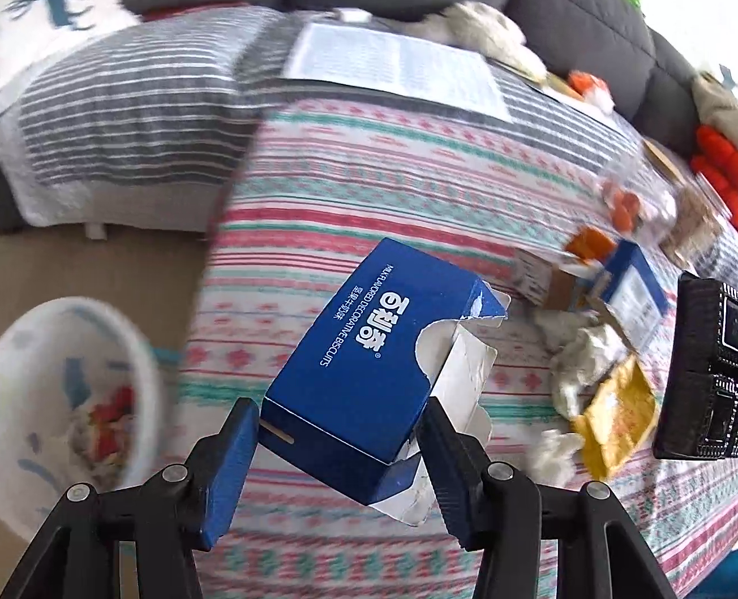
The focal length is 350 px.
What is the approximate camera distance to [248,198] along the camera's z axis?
278 millimetres

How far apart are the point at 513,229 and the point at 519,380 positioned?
0.16m

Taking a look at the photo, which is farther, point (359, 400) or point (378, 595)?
point (378, 595)

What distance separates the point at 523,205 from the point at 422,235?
0.16 meters

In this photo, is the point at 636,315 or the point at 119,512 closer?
the point at 119,512

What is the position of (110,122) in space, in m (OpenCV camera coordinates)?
(-0.379, -0.275, 0.362)

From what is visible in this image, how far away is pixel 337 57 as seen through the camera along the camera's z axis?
39.1 centimetres

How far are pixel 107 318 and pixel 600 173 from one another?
0.62 metres

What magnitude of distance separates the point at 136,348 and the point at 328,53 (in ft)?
1.44

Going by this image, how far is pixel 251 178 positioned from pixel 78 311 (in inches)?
7.53

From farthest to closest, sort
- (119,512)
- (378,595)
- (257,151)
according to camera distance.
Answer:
(257,151)
(378,595)
(119,512)

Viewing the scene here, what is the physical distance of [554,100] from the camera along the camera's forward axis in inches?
18.09

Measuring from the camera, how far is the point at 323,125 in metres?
0.35

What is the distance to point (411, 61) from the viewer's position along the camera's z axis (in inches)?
16.36

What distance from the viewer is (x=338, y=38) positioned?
1.367ft

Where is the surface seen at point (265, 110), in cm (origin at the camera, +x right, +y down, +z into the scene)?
(-12.7, -24.4, 38.4)

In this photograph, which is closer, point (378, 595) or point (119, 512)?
point (119, 512)

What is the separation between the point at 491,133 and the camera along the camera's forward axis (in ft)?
1.37

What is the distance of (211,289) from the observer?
0.737 feet

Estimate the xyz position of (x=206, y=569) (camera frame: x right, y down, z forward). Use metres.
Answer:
(-0.081, 0.139, 0.124)

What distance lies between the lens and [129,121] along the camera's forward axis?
0.37 m

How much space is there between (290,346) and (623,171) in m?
0.49

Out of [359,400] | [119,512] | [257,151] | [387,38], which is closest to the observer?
[119,512]
